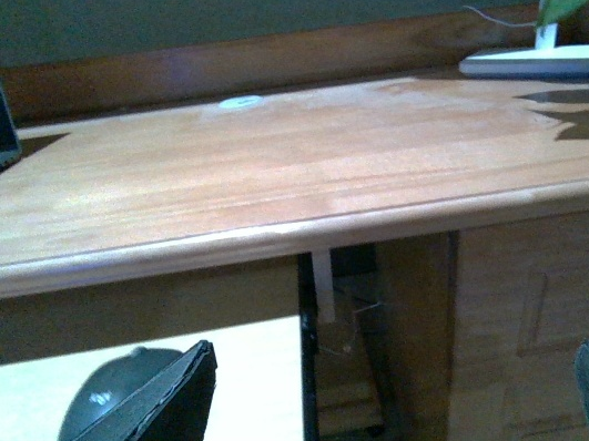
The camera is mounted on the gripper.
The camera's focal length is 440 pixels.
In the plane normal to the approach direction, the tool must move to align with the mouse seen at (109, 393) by 14.1 centimetres to the left and 11.2 centimetres down.
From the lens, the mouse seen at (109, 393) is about 23.7 centimetres away.
